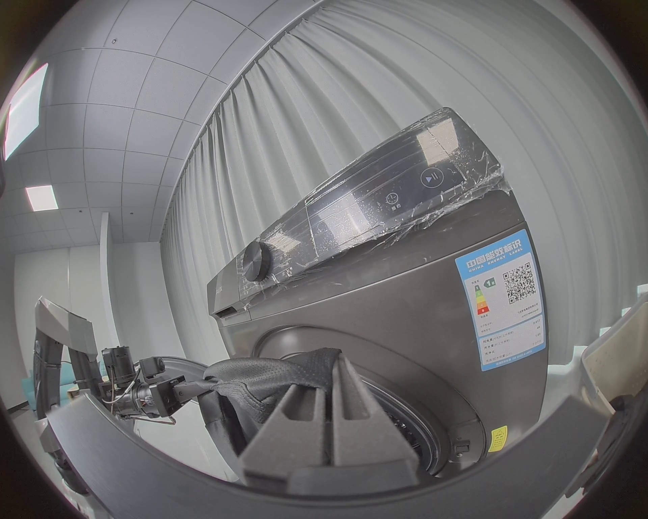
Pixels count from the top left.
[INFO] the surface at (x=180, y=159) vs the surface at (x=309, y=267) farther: the surface at (x=180, y=159)
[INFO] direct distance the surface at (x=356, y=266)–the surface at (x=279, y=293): 5 in
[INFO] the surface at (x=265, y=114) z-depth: 40 in
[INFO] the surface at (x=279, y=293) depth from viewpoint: 9 in
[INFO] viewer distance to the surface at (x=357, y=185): 7 in
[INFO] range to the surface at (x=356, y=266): 7 in
